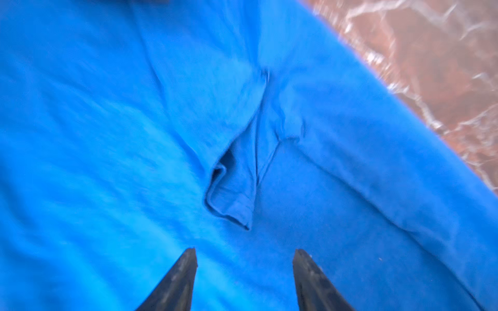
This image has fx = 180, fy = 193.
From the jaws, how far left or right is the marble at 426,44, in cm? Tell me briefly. 20.9 cm to the right, approximately.
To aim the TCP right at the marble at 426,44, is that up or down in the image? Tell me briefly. Direction: up.
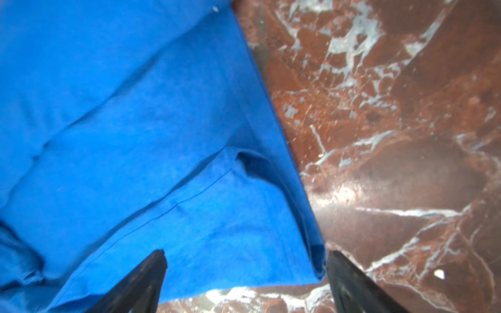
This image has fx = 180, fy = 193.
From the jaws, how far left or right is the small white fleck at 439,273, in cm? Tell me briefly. 13.8 cm to the right, approximately.
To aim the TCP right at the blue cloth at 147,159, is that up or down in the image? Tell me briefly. Direction: up.
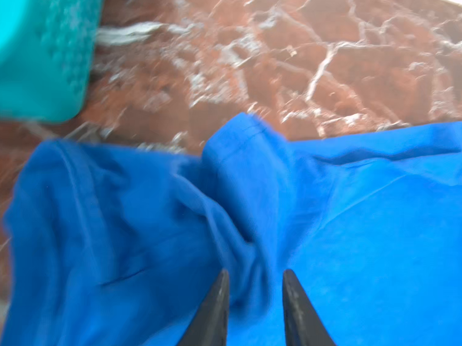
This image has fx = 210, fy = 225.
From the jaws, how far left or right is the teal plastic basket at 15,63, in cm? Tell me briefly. 11.3 cm to the left, approximately.
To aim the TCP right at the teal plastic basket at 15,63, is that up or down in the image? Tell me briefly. Direction: up.
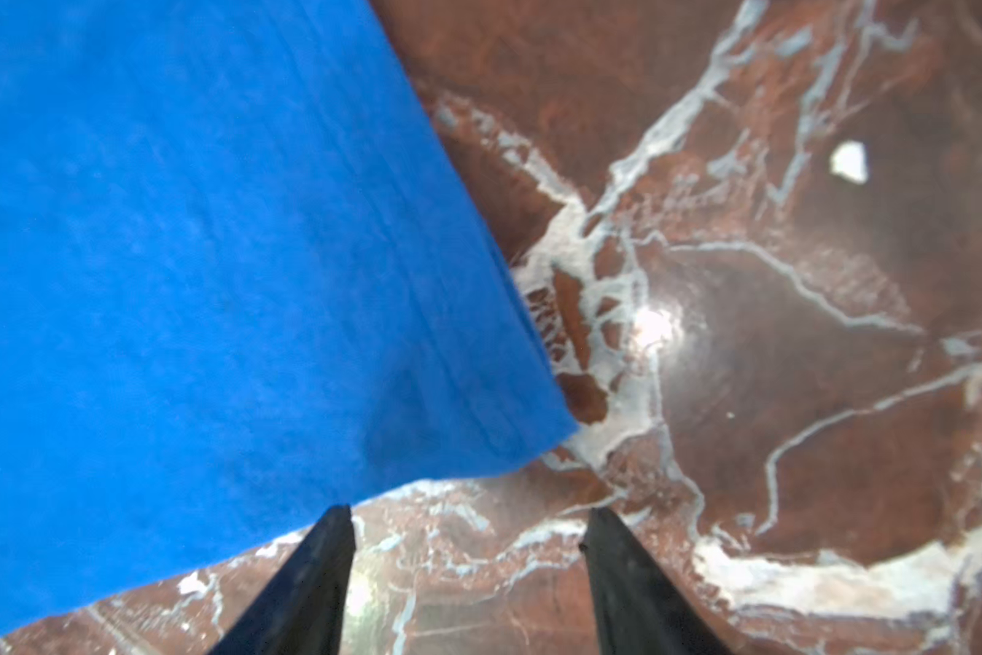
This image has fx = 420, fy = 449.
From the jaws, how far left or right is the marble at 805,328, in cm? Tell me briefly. 7.1 cm to the right, approximately.
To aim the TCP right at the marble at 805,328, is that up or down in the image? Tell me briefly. Direction: up.
